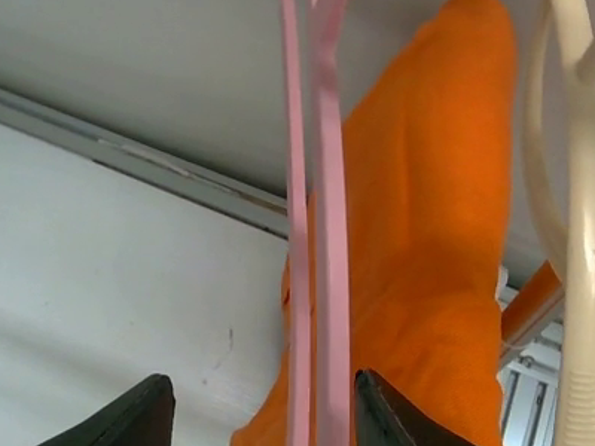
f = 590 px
(1) Estimate how much forward motion is left before the fingertips draw even with the cloth @ (427, 144).
Solution: around 0.156 meters
(2) How much lateral travel brings the tool tip in line with the cloth @ (427, 144)?
Solution: right by 0.074 meters
